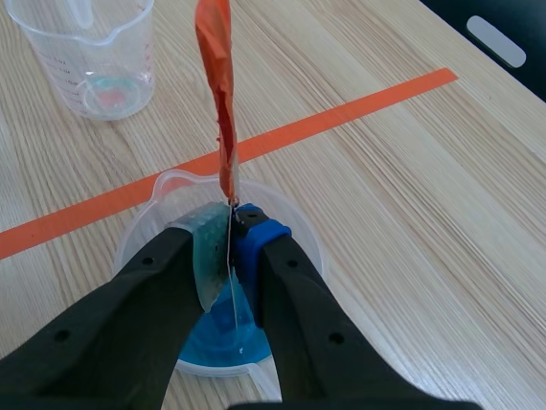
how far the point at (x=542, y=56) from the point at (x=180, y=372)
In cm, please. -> That's roughly 54.6 centimetres.
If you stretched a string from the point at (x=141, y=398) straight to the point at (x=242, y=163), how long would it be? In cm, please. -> ~24.6 centimetres
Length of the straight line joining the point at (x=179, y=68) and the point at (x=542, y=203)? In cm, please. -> approx 35.0 centimetres
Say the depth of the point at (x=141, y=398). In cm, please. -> Depth: 7.8 centimetres.
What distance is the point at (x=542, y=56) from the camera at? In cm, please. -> About 47.0 centimetres.
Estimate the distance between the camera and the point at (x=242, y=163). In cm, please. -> About 31.2 centimetres.
